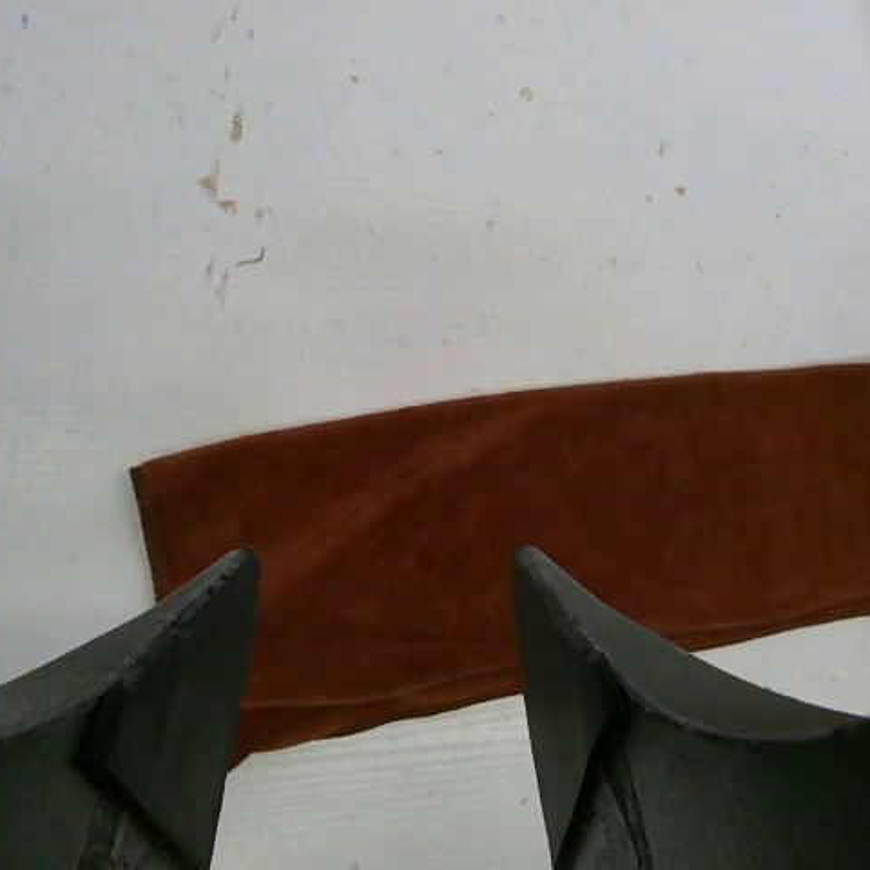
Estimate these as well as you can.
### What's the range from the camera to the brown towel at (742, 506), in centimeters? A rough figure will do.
39

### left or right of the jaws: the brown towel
right

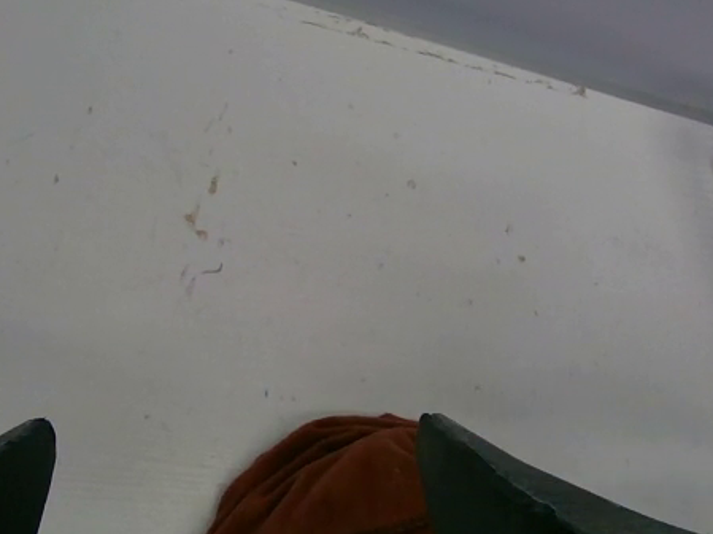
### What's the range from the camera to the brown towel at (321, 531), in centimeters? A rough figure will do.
31

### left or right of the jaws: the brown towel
right

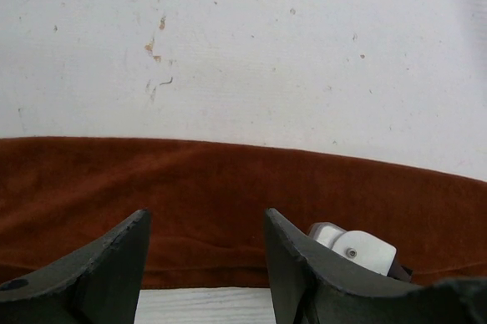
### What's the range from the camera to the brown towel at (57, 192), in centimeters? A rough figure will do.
30

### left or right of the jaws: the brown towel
left

